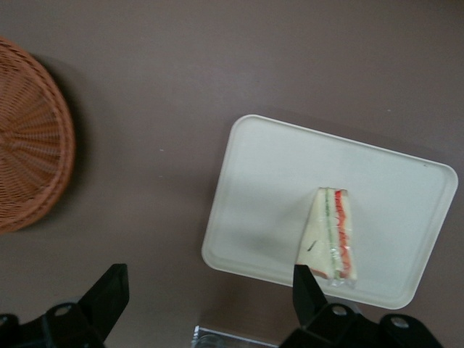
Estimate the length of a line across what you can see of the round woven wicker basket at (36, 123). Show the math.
Real size ~ 22.4 cm
Edges: (37, 61), (37, 219)
Apparent size = 219 - 61 = 158 px
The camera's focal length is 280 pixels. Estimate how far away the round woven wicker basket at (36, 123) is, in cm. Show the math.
Distance from the camera = focal length * real size / apparent size = 280 * 22.4 / 158 = 39.7 cm
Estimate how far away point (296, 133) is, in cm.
44.8
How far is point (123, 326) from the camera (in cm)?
51.2
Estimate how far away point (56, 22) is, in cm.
42.4
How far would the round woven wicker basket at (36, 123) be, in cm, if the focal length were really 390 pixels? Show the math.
Distance from the camera = focal length * real size / apparent size = 390 * 22.4 / 158 = 55.3 cm
